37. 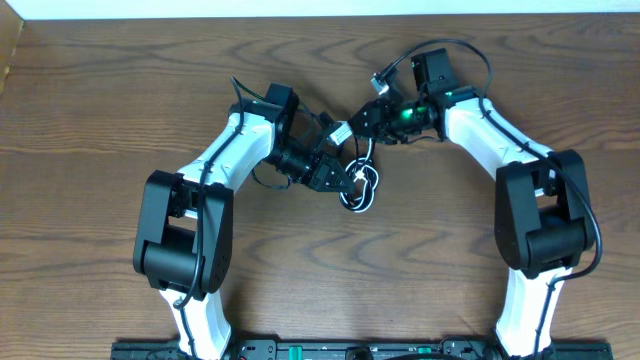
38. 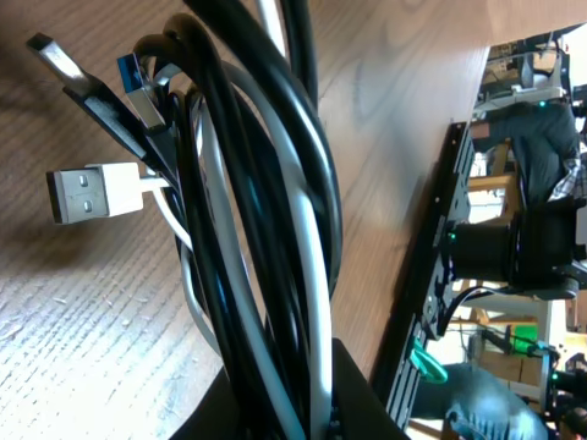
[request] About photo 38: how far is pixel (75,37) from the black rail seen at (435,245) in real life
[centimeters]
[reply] approx. 37.6 cm
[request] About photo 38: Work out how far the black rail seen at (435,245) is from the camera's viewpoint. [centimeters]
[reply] approx. 42.8 cm
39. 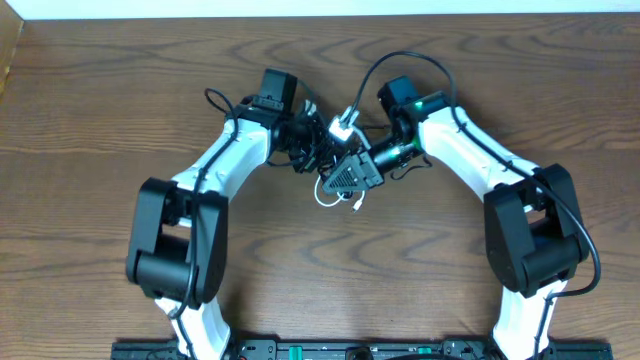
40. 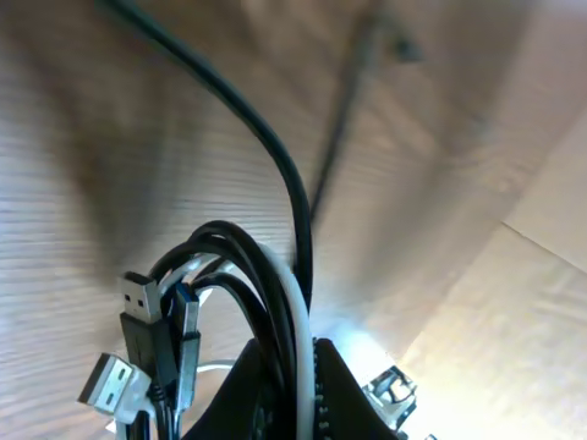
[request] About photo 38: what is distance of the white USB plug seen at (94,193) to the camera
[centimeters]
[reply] approx. 12.2 cm
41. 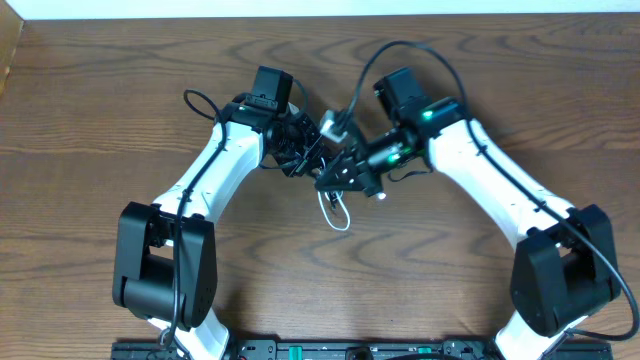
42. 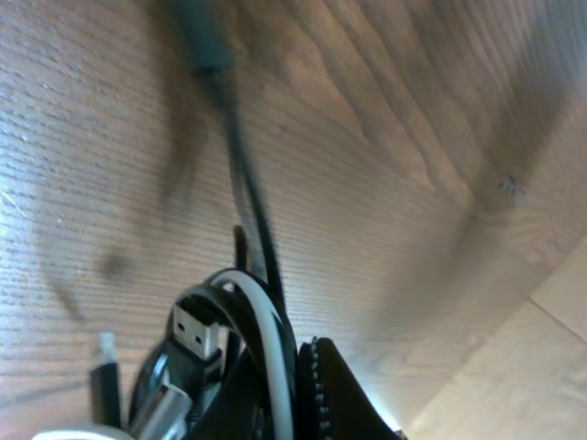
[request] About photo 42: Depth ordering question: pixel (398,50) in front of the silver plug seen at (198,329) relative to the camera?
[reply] nope
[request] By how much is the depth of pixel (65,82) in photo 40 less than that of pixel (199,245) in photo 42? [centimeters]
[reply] 9.2 cm
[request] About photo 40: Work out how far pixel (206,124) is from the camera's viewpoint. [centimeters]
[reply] approx. 14.6 cm
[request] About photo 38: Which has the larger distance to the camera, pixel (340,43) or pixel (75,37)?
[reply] pixel (340,43)
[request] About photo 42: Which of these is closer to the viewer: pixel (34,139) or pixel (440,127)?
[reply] pixel (34,139)
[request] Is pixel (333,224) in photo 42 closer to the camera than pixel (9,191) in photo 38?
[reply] nope
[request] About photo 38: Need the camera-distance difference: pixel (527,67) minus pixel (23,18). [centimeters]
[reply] approx. 305.5 cm
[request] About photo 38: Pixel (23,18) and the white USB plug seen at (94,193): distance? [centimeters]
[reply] approx. 7.6 cm
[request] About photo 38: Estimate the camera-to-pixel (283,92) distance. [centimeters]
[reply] approx. 6.1 cm
